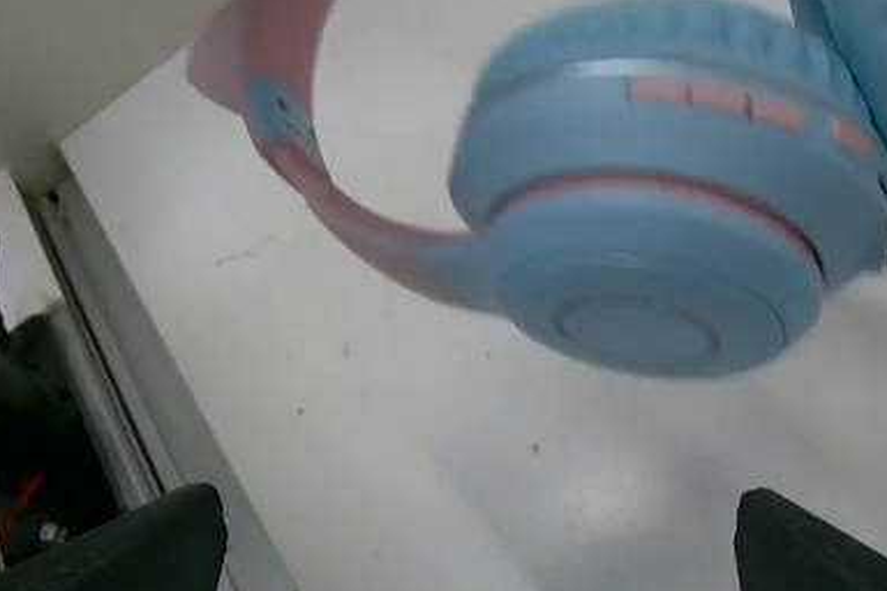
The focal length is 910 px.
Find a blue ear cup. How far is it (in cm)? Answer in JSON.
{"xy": [671, 178], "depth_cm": 15.5}
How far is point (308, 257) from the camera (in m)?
0.533
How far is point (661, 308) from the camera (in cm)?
17.2
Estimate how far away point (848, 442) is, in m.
0.358
